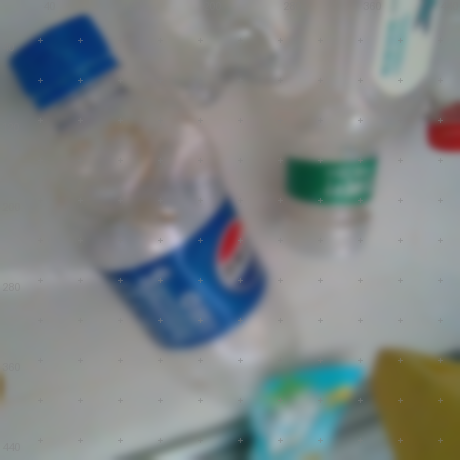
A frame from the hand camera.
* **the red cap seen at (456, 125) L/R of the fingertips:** right
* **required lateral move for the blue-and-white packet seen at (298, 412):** right
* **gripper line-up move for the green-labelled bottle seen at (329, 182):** right: 0.06 meters and up: 0.02 meters
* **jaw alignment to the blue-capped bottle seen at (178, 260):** left: 0.00 meters and up: 0.01 meters
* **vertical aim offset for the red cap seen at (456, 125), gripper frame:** up: 0.04 meters
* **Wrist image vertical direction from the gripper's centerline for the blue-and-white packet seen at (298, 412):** down
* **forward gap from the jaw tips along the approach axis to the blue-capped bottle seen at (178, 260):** 0.04 meters
